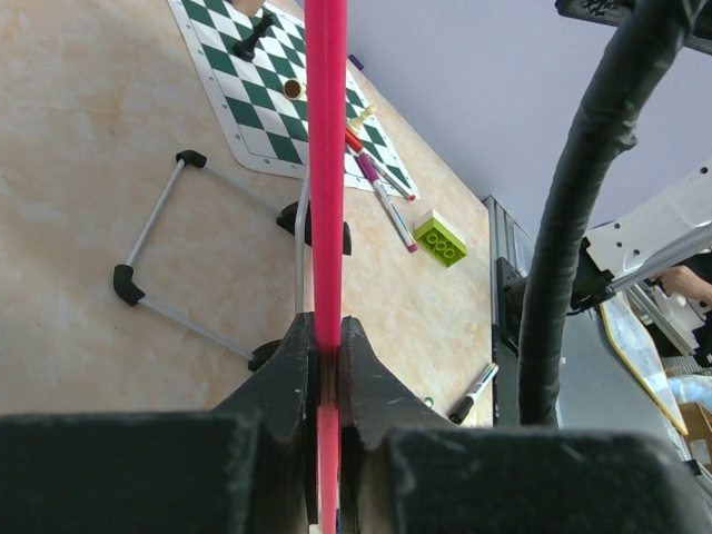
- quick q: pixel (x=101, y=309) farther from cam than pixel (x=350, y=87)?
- no
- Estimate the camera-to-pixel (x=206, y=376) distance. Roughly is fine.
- 11 inches
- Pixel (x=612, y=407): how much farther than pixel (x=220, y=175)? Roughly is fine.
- 16 inches
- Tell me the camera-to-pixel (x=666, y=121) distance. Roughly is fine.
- 32 inches
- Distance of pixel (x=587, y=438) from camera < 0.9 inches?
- no
